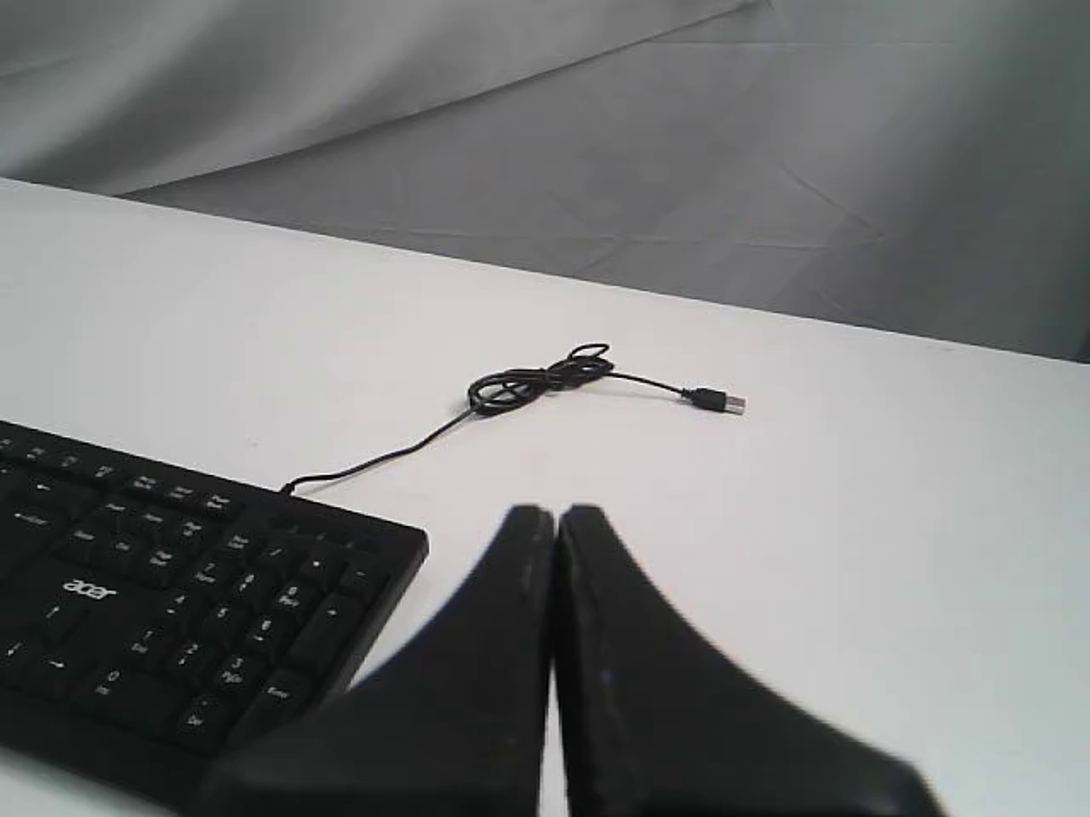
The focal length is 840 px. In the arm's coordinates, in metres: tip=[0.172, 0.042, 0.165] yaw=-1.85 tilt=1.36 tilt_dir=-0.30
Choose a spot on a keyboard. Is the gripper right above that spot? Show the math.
Keyboard: pixel (164, 605)
Where the gripper would land: below the picture
Gap right in the picture ~ -0.135 m
Gap up in the picture ~ 0.149 m
Picture right, in the arm's axes = (cos(yaw), sin(yaw)) = (cos(-1.85), sin(-1.85)) = (-0.276, -0.961)
Picture up, in the arm's axes = (-sin(yaw), cos(yaw)) = (0.961, -0.276)
Move = gap right * picture right + gap up * picture up = -0.135 * (-0.276, -0.961) + 0.149 * (0.961, -0.276) = (0.180, 0.089) m
Goal = tip + move = (0.172, 0.042) + (0.180, 0.089) = (0.352, 0.131) m
Distance to move = sqrt(0.180**2 + 0.089**2) = 0.201 m
Lined up (within 0.02 m)? 0.201 >= 0.02, so no
